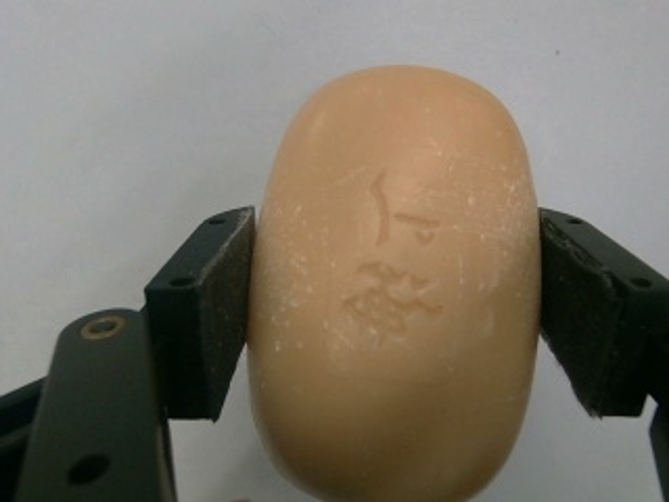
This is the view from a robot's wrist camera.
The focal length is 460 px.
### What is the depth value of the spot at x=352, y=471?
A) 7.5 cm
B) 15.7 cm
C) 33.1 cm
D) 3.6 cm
A

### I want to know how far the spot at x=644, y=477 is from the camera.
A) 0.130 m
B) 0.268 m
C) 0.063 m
A

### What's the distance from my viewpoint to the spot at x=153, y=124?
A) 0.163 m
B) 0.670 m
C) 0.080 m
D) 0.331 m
A

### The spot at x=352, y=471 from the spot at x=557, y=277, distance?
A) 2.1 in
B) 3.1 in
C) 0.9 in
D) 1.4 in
A

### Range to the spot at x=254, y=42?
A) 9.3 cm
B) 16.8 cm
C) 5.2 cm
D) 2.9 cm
B

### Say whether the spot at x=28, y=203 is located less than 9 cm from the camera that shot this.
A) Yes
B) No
B

